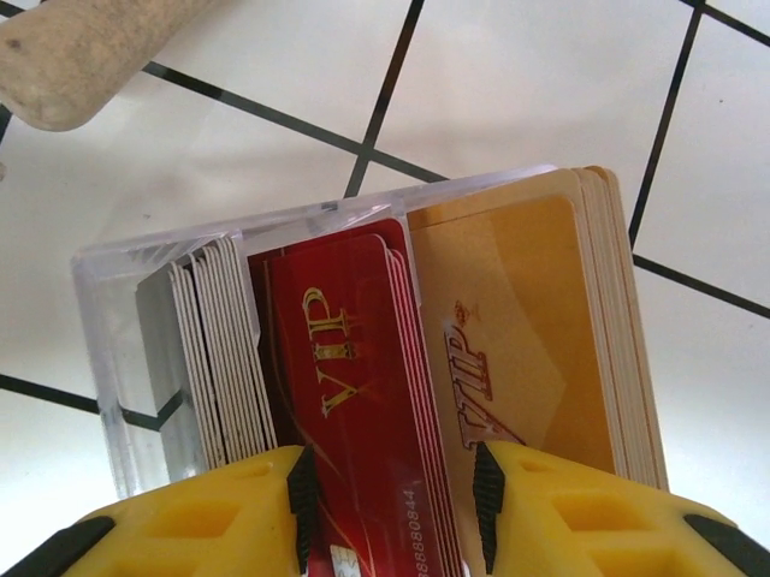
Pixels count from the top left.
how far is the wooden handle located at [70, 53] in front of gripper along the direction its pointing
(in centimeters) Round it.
4
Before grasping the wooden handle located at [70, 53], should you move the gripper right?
no
